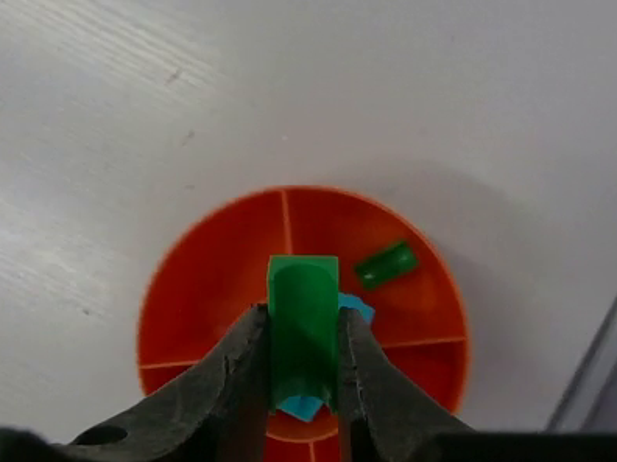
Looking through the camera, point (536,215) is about 0.348 m away.
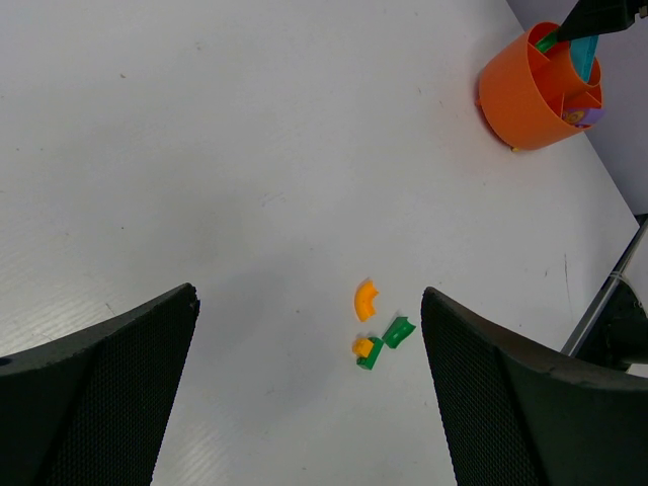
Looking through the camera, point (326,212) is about 0.419 m away.
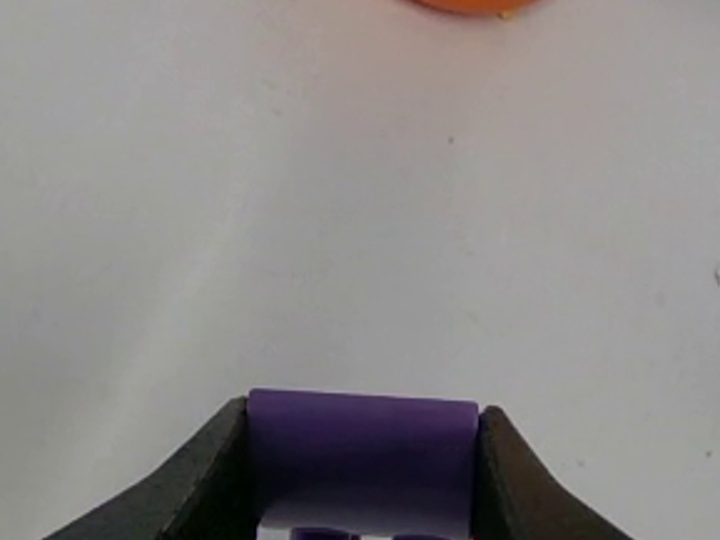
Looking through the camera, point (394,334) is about 0.417 m away.
